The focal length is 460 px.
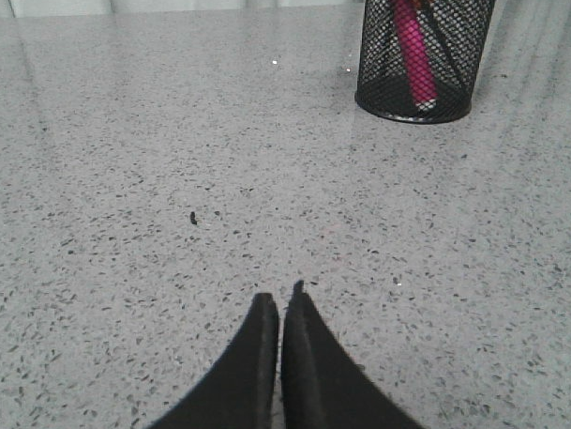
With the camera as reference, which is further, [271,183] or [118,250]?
[271,183]

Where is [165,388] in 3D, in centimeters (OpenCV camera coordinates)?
(-3.8, 5.5, 15.1)

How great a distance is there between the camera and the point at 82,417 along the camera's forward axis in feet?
0.470

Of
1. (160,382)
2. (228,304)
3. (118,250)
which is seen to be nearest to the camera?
(160,382)

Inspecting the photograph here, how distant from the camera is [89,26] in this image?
19.19 inches

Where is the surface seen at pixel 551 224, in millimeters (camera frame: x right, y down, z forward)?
(125, 5, 220)

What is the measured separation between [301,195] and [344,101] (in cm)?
12.6

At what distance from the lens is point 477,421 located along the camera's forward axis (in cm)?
14.3

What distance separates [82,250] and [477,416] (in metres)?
0.164

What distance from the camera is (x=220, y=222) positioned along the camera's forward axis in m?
0.220

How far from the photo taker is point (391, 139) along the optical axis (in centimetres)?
28.7

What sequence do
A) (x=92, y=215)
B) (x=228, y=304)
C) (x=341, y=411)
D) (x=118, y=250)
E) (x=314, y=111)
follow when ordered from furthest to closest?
(x=314, y=111) > (x=92, y=215) > (x=118, y=250) > (x=228, y=304) > (x=341, y=411)

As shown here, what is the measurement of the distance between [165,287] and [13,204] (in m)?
0.103

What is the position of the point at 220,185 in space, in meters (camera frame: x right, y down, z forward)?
(-0.034, -0.015, 0.245)

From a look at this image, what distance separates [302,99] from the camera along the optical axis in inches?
13.25

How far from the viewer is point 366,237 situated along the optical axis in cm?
21.1

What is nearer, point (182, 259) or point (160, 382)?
point (160, 382)

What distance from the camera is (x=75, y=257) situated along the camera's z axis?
0.199 metres

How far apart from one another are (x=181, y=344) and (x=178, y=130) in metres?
0.168

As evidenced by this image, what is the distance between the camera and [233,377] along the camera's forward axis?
0.250 feet

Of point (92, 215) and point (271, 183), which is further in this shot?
point (271, 183)

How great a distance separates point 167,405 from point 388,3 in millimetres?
249

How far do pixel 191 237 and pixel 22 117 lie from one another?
0.183 m
